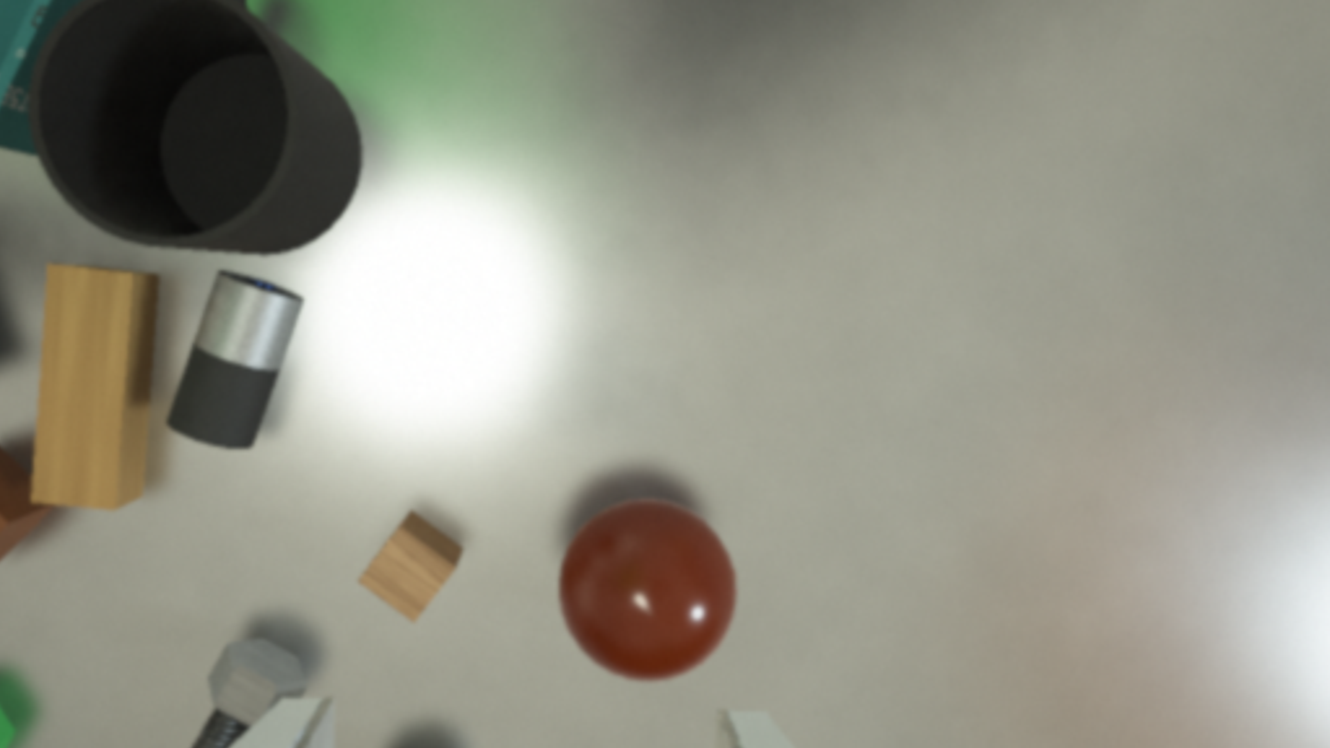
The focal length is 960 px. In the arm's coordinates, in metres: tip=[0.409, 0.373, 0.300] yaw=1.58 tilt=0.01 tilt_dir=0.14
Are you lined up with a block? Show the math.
Block: at (94, 385)
Where the gripper would land: (550, 467)
Gap right in the picture ≈ -0.171 m
Gap up in the picture ≈ 0.029 m
Picture right, in the arm's axes = (cos(yaw), sin(yaw)) = (cos(1.58), sin(1.58)) = (-0.009, 1.000)
Picture up, in the arm's axes = (-sin(yaw), cos(yaw)) = (-1.000, -0.009)
Move = gap right · picture right + gap up · picture up = -0.171 · (-0.009, 1.000) + 0.029 · (-1.000, -0.009) = (-0.027, -0.171) m
Goal = tip + move = (0.409, 0.373) + (-0.027, -0.171) = (0.382, 0.202) m
Length of the move = √((-0.027)² + (-0.171)²) = 0.173 m
Lined up (within 0.02 m)? 0.173 ≥ 0.02, so no
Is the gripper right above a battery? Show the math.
Battery: at (235, 362)
Where the gripper would land: (550, 467)
Gap right in the picture ≈ -0.116 m
Gap up in the picture ≈ 0.041 m
Picture right, in the arm's axes = (cos(yaw), sin(yaw)) = (cos(1.58), sin(1.58)) = (-0.009, 1.000)
Picture up, in the arm's axes = (-sin(yaw), cos(yaw)) = (-1.000, -0.009)
Move = gap right · picture right + gap up · picture up = -0.116 · (-0.009, 1.000) + 0.041 · (-1.000, -0.009) = (-0.040, -0.116) m
Goal = tip + move = (0.409, 0.373) + (-0.040, -0.116) = (0.369, 0.257) m
Length of the move = √((-0.040)² + (-0.116)²) = 0.123 m
Lined up (within 0.02 m)? 0.123 ≥ 0.02, so no
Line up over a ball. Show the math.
Ball: at (648, 590)
Where the gripper would land: (550, 467)
Gap right in the picture ≈ 0.036 m
Gap up in the picture ≈ -0.028 m
Picture right, in the arm's axes = (cos(yaw), sin(yaw)) = (cos(1.58), sin(1.58)) = (-0.009, 1.000)
Picture up, in the arm's axes = (-sin(yaw), cos(yaw)) = (-1.000, -0.009)
Move = gap right · picture right + gap up · picture up = 0.036 · (-0.009, 1.000) + (-0.028) · (-1.000, -0.009) = (0.028, 0.036) m
Goal = tip + move = (0.409, 0.373) + (0.028, 0.036) = (0.437, 0.409) m
Length of the move = √(0.028² + 0.036²) = 0.046 m
Lined up already (within 0.02 m)? 0.046 ≥ 0.02, so no
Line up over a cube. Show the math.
Cube: at (411, 567)
Where the gripper would land: (550, 467)
Gap right in the picture ≈ -0.050 m
Gap up in the picture ≈ -0.036 m
Picture right, in the arm's axes = (cos(yaw), sin(yaw)) = (cos(1.58), sin(1.58)) = (-0.009, 1.000)
Picture up, in the arm's axes = (-sin(yaw), cos(yaw)) = (-1.000, -0.009)
Move = gap right · picture right + gap up · picture up = -0.050 · (-0.009, 1.000) + (-0.036) · (-1.000, -0.009) = (0.036, -0.050) m
Goal = tip + move = (0.409, 0.373) + (0.036, -0.050) = (0.445, 0.323) m
Length of the move = √(0.036² + (-0.050)²) = 0.062 m
Lined up already (within 0.02 m)? 0.062 ≥ 0.02, so no
